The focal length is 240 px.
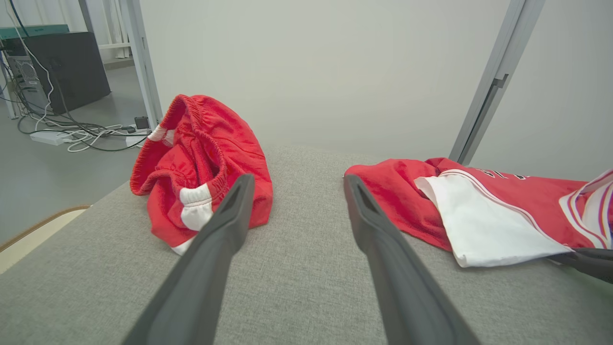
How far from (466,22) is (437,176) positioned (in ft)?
1.476

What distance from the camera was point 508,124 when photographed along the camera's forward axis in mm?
607

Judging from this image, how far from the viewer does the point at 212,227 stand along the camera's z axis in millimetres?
75

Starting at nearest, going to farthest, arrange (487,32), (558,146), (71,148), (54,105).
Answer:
(487,32)
(558,146)
(71,148)
(54,105)

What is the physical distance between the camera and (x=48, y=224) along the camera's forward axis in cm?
52.9

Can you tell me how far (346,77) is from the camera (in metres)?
0.649

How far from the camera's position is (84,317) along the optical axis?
0.172m

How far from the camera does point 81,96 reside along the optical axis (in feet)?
5.248

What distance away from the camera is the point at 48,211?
0.789 metres

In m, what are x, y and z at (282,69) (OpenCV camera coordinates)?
(-0.065, -0.285, 0.679)

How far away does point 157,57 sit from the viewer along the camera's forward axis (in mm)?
753

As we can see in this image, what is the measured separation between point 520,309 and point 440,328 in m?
0.222

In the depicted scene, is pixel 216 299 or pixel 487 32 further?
pixel 487 32

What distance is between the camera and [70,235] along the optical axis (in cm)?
24.4

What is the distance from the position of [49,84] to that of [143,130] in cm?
77.9

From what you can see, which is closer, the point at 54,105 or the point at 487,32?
the point at 487,32

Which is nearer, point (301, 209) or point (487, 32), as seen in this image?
point (301, 209)

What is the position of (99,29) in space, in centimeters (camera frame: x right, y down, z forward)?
(-215.8, -145.6, 235.3)

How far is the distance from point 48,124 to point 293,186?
73.17 inches

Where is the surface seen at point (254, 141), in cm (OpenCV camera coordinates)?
(-6.6, -3.4, 30.3)

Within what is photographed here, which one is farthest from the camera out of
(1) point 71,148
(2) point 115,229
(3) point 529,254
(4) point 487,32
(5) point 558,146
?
(1) point 71,148

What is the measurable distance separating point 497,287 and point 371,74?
1.822 ft

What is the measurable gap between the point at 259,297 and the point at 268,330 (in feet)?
0.087
